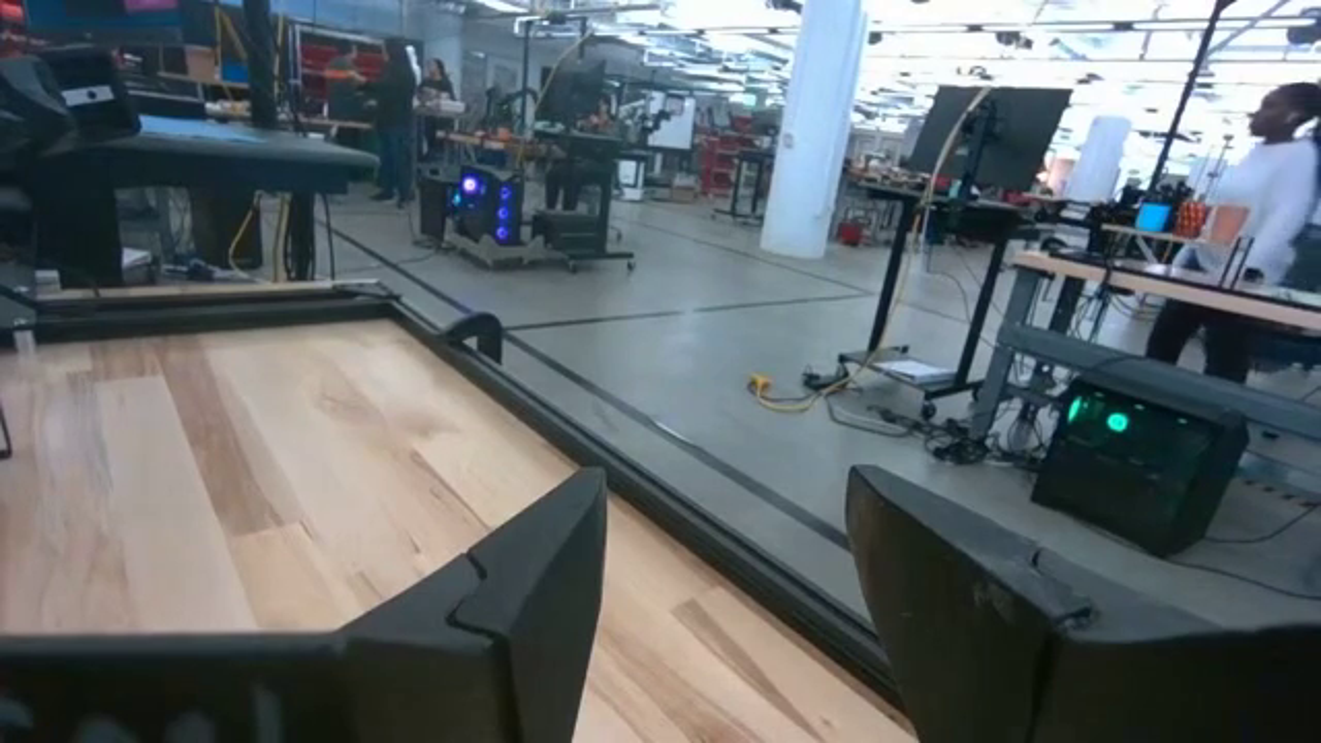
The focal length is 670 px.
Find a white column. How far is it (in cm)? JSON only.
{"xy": [832, 38], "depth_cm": 499.1}
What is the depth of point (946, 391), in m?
3.385
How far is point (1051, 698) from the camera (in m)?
0.057
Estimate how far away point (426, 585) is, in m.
0.068
